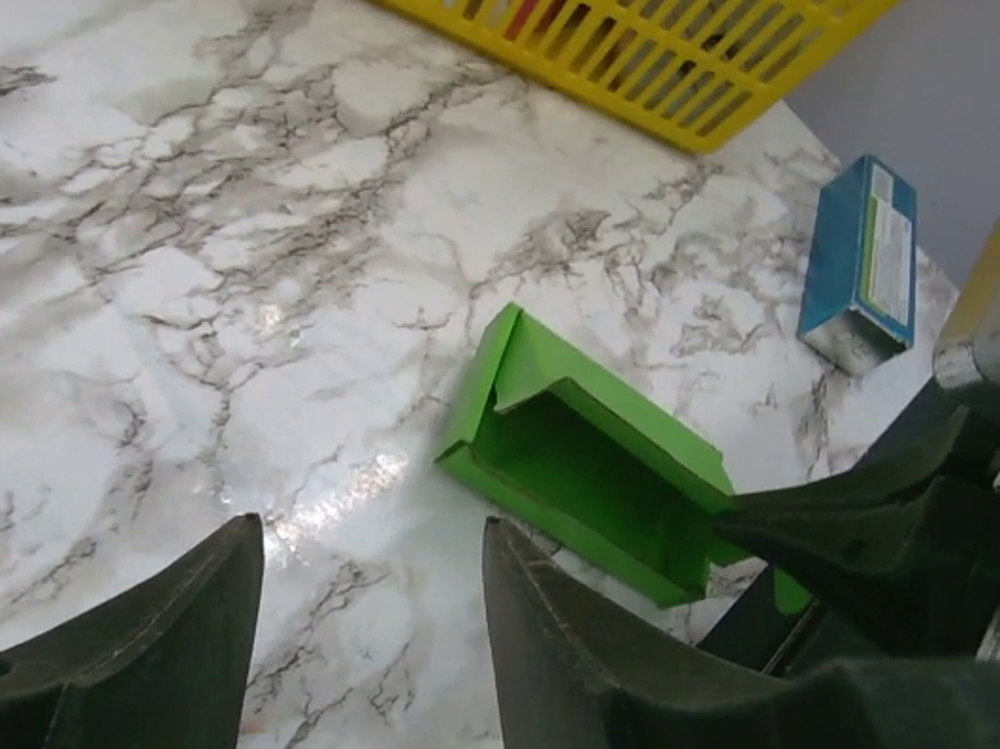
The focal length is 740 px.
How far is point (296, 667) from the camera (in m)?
0.259
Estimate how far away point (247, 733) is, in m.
0.243
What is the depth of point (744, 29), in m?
0.420
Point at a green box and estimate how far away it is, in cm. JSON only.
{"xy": [550, 433], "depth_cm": 33.3}
